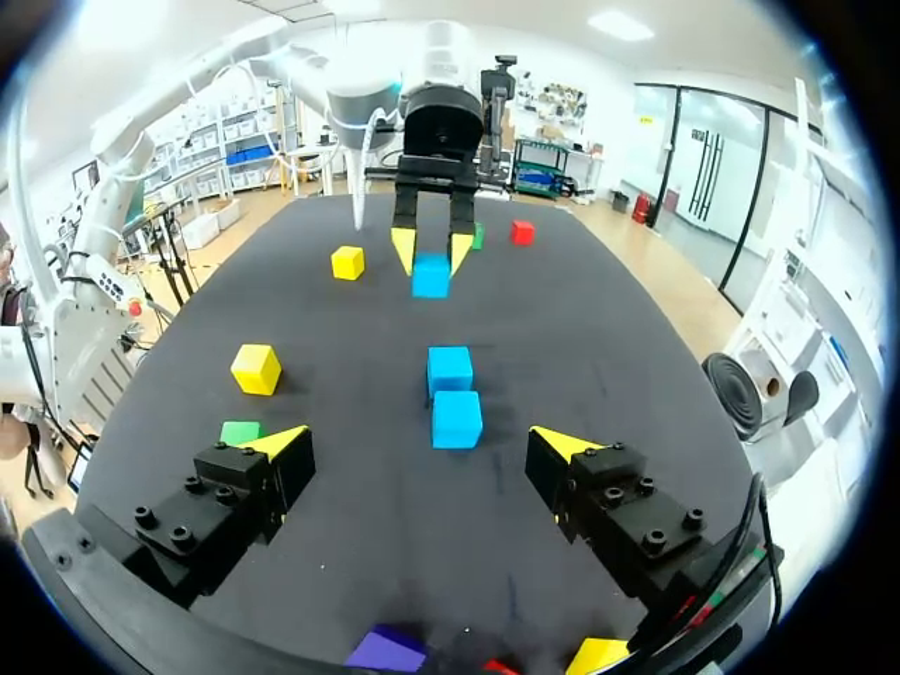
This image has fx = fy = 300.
Two claims: the yellow cube seen at (255, 369) is to the left of the small blue cube seen at (457, 425), or the yellow cube seen at (255, 369) is to the right of the small blue cube seen at (457, 425), from the camera's view. Which direction appears in the false claim: left or right?
right
If the red cube seen at (523, 231) gets picked up only if it is not closer to the camera than the small blue cube seen at (457, 425), does the red cube seen at (523, 231) get picked up?
yes
If the red cube seen at (523, 231) and the yellow cube seen at (255, 369) were swept leftward together in the camera's view, which of the red cube seen at (523, 231) or the yellow cube seen at (255, 369) would be at the back, liable to be bumped from behind?
the red cube
